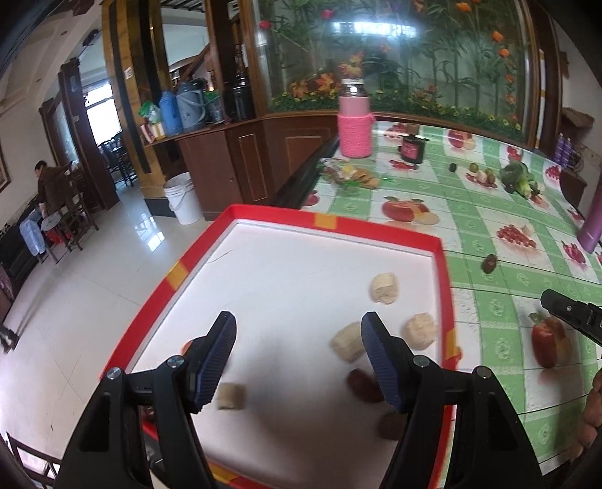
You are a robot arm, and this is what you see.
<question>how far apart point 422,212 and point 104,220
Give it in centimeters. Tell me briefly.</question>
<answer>The estimated distance from point 104,220 to point 422,212 is 338.4 centimeters.</answer>
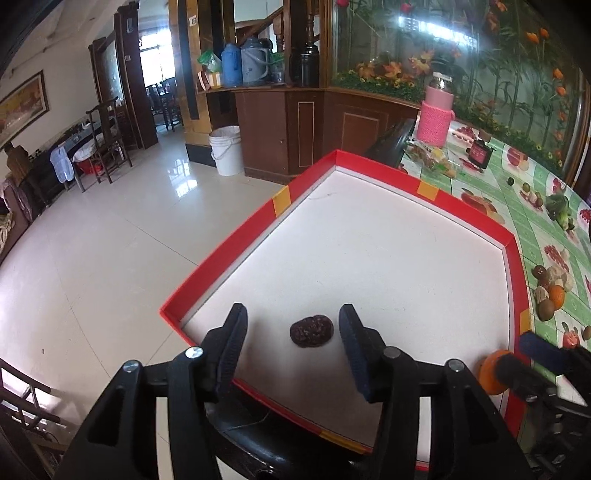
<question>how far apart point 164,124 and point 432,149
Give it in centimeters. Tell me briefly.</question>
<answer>The estimated distance from point 432,149 to point 164,124 is 444.5 centimeters.</answer>
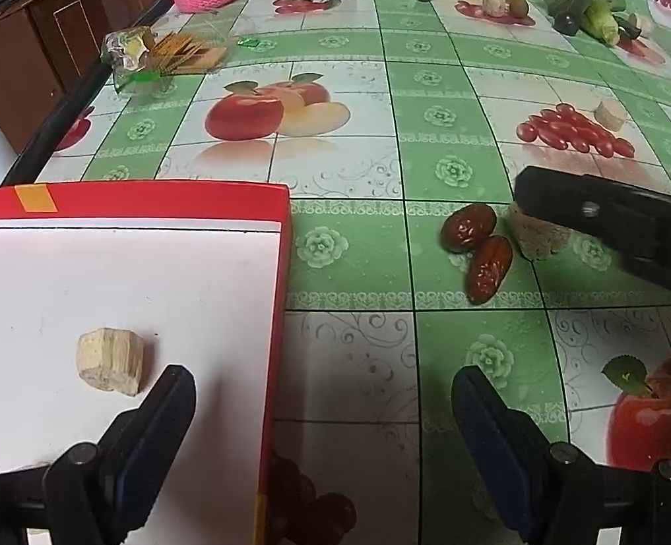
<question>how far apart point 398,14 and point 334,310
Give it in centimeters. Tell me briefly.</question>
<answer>The estimated distance from point 334,310 to point 398,14 is 30.8 centimeters.</answer>
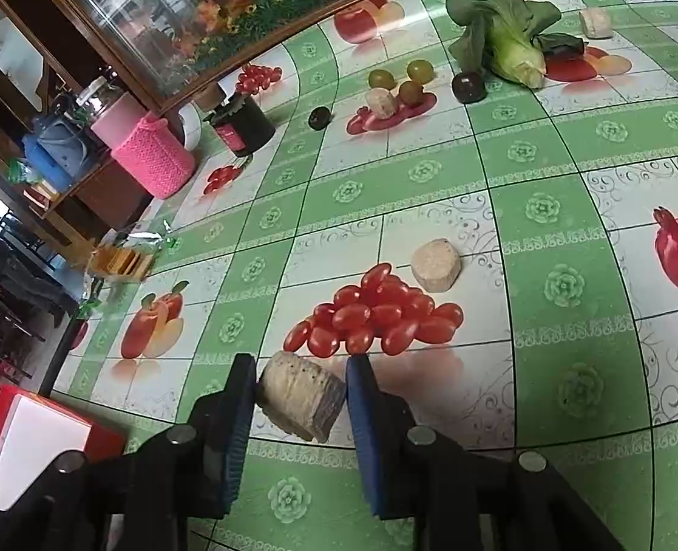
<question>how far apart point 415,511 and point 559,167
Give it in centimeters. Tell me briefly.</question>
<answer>The estimated distance from point 559,167 to point 415,511 is 19.8 centimeters.</answer>
